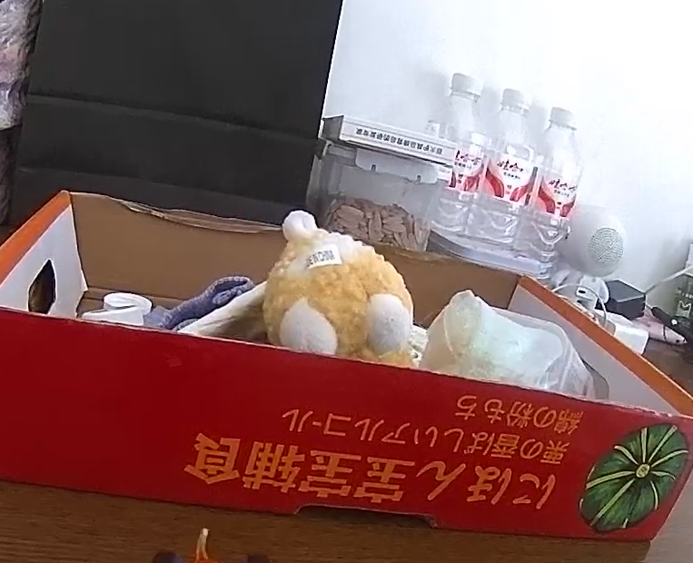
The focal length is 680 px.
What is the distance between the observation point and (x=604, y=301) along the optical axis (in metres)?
0.782

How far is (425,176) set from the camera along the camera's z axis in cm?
59.7

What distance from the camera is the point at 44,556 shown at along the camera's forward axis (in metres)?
0.190

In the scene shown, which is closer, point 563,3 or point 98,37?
point 98,37

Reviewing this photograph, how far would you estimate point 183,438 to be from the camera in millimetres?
227

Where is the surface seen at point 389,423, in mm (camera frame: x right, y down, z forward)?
(16, 51, 242)

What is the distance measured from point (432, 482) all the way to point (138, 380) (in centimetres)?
12.0

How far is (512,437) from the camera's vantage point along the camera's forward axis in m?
0.256

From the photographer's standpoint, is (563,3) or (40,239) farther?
(563,3)

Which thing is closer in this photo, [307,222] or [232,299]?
[307,222]

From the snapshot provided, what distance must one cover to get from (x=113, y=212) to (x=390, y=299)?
247 millimetres

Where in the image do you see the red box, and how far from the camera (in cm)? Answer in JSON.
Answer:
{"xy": [309, 432], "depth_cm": 23.6}

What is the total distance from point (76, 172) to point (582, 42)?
0.580m

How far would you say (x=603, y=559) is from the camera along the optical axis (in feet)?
0.909

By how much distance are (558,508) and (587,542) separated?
3.2 cm

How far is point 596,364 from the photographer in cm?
38.5

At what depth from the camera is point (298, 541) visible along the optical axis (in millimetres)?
236

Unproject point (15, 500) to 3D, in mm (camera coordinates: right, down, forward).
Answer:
(-117, 77, 213)
